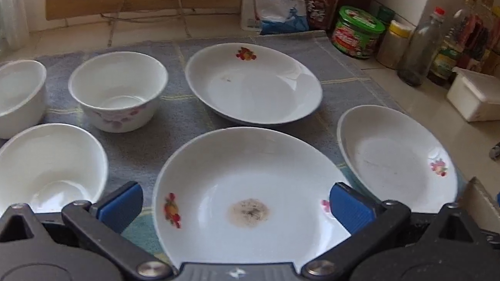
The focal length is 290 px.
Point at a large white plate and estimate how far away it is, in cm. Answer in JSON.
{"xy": [251, 84], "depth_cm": 40.9}
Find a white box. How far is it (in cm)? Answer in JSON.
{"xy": [480, 96], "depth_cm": 41.1}
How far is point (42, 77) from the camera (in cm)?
27.3
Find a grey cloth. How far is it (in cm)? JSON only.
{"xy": [346, 89], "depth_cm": 45.4}
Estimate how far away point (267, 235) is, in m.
0.24
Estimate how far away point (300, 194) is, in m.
0.27
